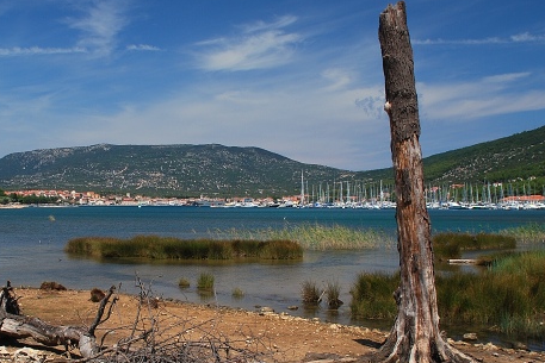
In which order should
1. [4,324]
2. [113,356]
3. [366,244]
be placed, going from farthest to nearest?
[366,244]
[4,324]
[113,356]

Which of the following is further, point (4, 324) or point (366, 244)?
point (366, 244)

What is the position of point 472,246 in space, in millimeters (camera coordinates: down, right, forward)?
(3333, 9934, 30086)

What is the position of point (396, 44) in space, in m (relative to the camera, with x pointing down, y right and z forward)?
(-1.60, 1.44, 7.18)

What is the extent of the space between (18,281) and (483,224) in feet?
180

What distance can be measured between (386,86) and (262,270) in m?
14.6

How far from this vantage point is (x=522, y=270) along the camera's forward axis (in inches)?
632

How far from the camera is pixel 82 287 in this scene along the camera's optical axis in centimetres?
1619

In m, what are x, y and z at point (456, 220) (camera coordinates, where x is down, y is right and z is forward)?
(5.03, 22.65, 74.90)

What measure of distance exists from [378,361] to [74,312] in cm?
649

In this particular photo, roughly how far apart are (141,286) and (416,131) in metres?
3.84

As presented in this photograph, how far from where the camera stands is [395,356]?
6662 mm

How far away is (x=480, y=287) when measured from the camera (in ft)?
41.1

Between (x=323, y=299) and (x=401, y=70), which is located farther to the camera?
(x=323, y=299)

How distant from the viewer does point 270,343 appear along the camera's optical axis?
8382 mm

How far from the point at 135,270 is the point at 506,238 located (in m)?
20.9

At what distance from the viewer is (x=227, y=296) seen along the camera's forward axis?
15.0 m

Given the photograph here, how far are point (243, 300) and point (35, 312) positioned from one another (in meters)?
5.26

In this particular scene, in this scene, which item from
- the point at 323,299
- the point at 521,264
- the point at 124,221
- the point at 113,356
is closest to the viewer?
the point at 113,356

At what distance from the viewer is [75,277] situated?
60.5 feet

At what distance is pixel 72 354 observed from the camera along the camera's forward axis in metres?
7.52

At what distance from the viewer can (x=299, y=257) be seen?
2511 centimetres
